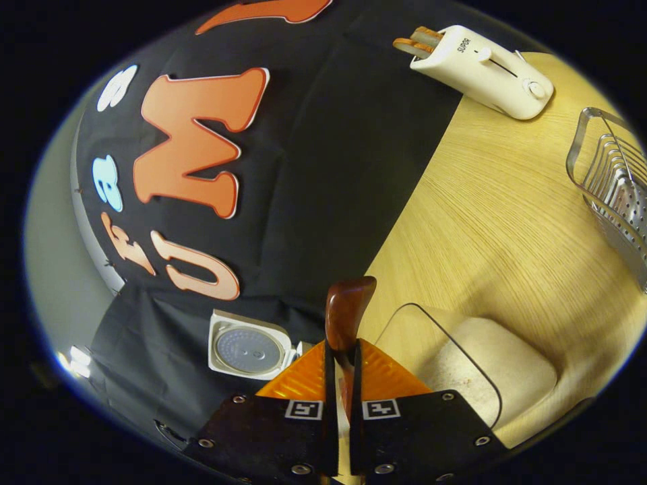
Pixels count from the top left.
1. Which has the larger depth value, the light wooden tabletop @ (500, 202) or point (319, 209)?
Point (319, 209).
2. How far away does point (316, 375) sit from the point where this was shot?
9.2cm.
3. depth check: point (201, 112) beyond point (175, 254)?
No.
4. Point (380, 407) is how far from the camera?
5.7cm.
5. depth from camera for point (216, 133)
34.6cm.
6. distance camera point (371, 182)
42.7cm.
